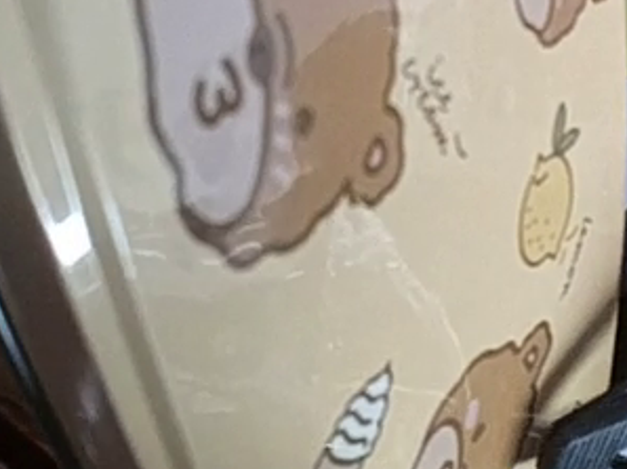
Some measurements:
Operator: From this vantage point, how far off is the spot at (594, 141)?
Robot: Looks like 122 mm.
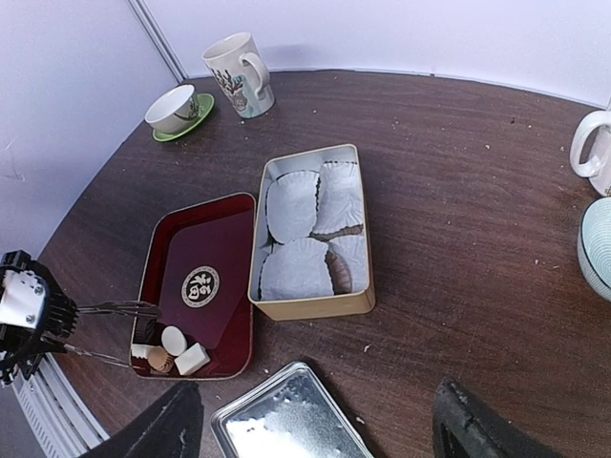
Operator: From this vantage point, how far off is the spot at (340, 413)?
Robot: Looks like 252 mm.
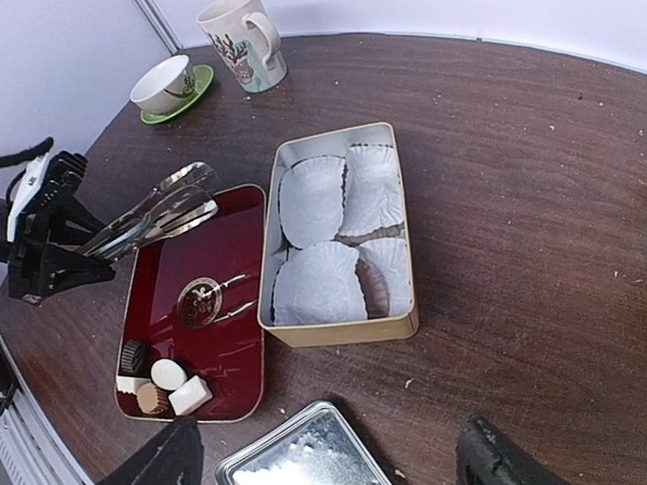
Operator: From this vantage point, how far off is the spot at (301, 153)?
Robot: Looks like 366 mm.
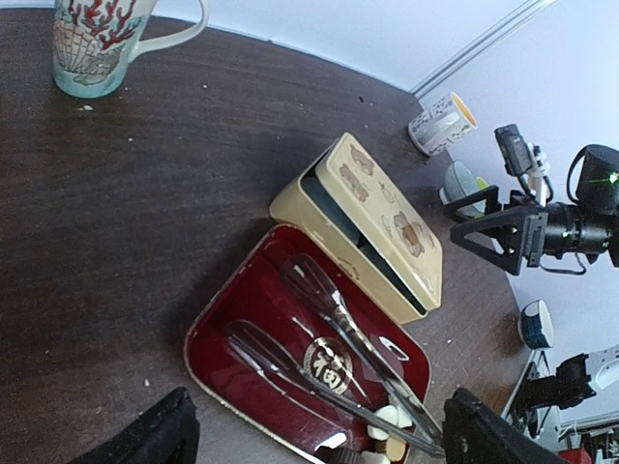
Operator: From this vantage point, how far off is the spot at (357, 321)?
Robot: Looks like 315 mm.
